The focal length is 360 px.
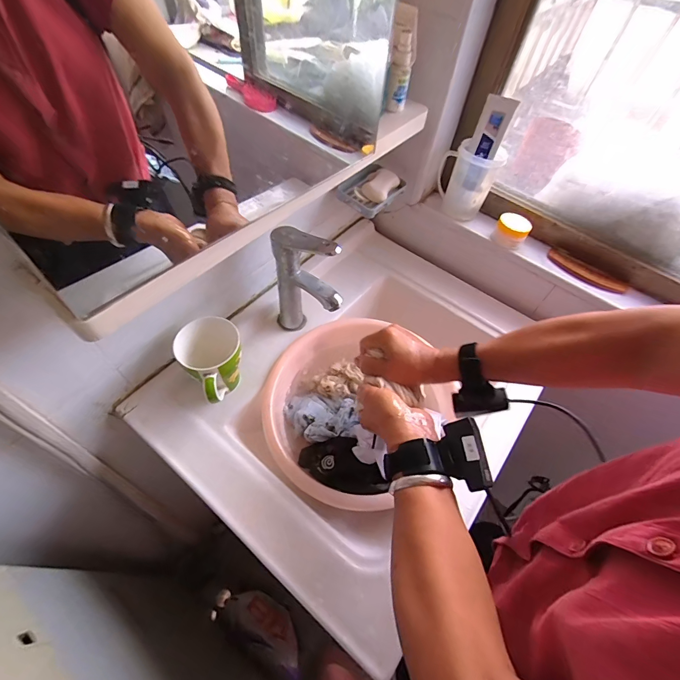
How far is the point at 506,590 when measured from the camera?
1.048 ft

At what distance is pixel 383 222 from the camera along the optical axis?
809 millimetres

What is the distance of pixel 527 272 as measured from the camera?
0.672 metres

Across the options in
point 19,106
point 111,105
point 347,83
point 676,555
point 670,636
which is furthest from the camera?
point 347,83

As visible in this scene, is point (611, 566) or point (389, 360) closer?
point (611, 566)

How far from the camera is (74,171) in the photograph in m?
0.579

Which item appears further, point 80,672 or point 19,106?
point 19,106

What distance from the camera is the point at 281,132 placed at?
2.961 feet

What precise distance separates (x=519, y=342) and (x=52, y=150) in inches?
28.06

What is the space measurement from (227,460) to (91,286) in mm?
407

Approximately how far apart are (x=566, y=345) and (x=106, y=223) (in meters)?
0.647

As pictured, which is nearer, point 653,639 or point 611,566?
point 653,639

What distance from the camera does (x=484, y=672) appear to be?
248 mm

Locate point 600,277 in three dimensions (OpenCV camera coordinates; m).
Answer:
(0.464, -0.111, 0.644)

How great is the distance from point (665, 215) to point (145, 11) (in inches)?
34.02

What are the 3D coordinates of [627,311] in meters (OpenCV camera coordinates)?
(0.281, -0.028, 0.353)

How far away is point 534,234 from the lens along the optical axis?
691 millimetres

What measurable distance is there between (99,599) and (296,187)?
2.842 feet

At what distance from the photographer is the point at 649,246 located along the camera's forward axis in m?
0.617

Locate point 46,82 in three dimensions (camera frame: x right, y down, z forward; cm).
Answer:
(-40.7, -35.7, 50.1)

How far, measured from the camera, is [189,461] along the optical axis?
19.69 inches

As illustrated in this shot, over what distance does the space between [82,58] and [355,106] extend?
0.535 metres

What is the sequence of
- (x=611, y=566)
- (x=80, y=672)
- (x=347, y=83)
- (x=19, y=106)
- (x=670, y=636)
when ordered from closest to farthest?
(x=670, y=636), (x=611, y=566), (x=80, y=672), (x=19, y=106), (x=347, y=83)
